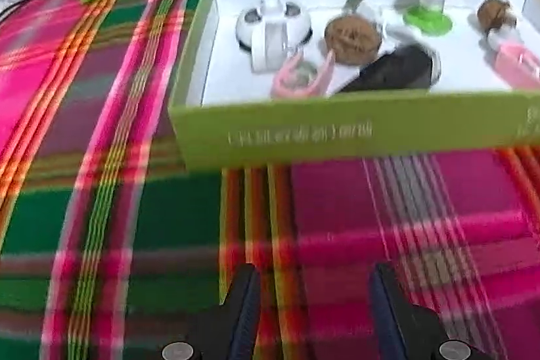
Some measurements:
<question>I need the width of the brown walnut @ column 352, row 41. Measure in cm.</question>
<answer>3.1 centimetres</answer>
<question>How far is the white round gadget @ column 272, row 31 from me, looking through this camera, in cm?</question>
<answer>20.2 centimetres</answer>
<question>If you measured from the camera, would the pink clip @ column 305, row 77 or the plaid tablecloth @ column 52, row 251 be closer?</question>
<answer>the plaid tablecloth</answer>
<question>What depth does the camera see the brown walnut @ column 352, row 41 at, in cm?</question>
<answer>20.7 centimetres</answer>
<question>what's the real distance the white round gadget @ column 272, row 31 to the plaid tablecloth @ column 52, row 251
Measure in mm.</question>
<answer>152 millimetres</answer>
